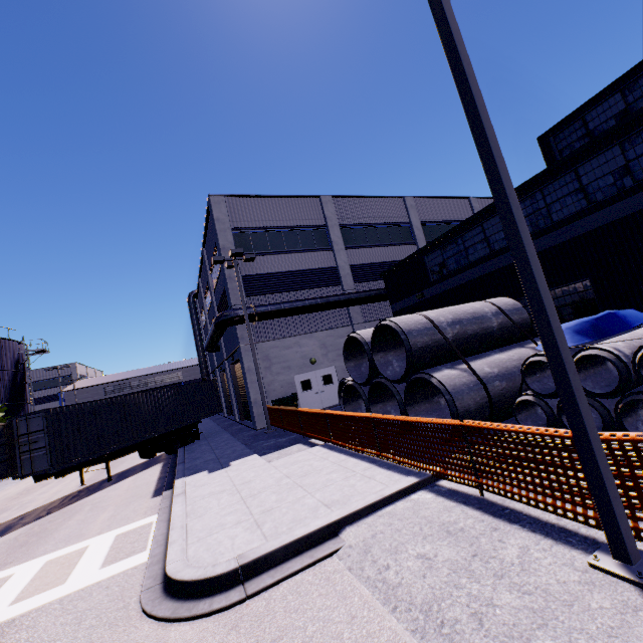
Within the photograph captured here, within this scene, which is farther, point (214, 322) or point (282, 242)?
point (282, 242)

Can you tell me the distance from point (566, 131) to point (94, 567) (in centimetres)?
2122

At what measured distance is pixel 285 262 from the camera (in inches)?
869

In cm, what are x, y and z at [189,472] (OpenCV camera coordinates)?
(-481, 550, 1170)

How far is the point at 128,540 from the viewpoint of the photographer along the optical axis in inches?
298

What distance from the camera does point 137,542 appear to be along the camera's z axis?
7.33m

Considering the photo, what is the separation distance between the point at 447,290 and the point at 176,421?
54.9ft

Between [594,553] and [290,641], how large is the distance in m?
3.48

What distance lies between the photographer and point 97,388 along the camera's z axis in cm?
5528

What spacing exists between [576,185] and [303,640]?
47.3 ft

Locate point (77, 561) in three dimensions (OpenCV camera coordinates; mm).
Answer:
(-5361, 5273, 7074)

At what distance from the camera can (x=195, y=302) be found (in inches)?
1631

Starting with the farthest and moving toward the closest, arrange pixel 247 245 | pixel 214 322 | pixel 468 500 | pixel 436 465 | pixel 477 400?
pixel 247 245 > pixel 214 322 > pixel 477 400 > pixel 436 465 > pixel 468 500

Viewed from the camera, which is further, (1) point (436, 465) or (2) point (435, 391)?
(2) point (435, 391)

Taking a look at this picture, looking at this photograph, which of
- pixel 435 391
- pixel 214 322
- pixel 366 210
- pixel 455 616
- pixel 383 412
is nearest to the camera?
pixel 455 616

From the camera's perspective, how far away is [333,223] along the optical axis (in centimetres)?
2405

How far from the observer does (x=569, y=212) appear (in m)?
11.5

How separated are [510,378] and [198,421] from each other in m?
18.0

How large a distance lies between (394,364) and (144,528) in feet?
27.6

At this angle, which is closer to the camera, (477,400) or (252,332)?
(477,400)

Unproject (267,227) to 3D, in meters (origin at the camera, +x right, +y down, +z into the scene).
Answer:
(-3.70, -6.46, 22.11)

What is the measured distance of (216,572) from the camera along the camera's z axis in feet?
15.7

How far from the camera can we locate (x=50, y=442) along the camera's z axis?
12.3m
